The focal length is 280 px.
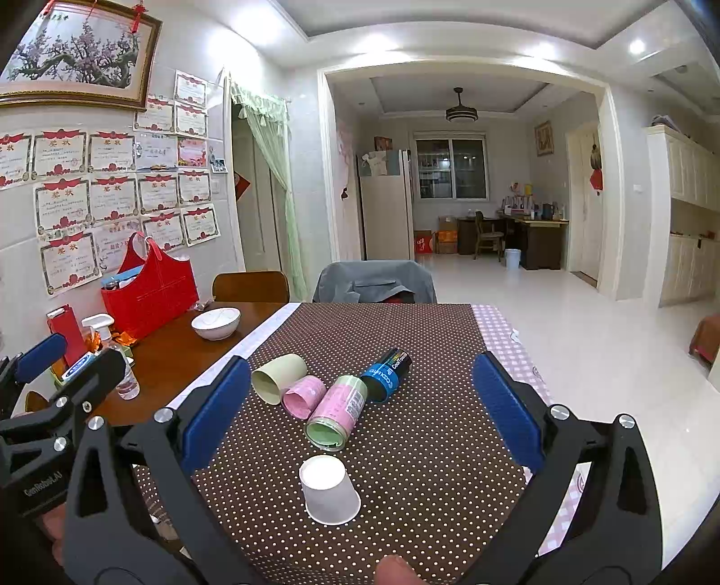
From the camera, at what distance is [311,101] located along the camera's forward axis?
229.6cm

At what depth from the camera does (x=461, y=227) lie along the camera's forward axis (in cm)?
462.8

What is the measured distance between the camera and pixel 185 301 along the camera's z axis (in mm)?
1009

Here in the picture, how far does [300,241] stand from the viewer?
2.645 meters

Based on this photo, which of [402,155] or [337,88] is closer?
[337,88]

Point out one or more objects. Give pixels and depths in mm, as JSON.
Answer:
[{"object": "white paper cup", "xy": [329, 496], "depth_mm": 235}, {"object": "pink-and-green can", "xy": [336, 417], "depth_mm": 377}, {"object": "dark blue can", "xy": [387, 374], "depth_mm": 482}, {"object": "pink cup", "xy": [304, 396], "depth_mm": 439}, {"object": "cream cup", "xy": [279, 377], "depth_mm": 481}]

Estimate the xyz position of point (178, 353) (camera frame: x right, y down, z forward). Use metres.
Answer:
(-0.546, 0.222, 0.681)

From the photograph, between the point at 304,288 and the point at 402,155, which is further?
the point at 402,155

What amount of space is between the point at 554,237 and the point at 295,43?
157.93 inches

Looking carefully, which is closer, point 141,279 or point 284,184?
point 141,279

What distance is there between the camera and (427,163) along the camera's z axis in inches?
188.93

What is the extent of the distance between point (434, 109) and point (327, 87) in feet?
8.752

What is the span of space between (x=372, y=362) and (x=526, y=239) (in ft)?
12.429

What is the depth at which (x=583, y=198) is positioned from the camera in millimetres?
2897

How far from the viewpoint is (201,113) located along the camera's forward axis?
4.081 ft

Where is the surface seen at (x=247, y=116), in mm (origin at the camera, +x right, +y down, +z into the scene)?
(-838, -1191, 1671)

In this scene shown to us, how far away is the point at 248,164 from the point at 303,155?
21.03 inches

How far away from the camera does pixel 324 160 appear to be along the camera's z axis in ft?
8.002
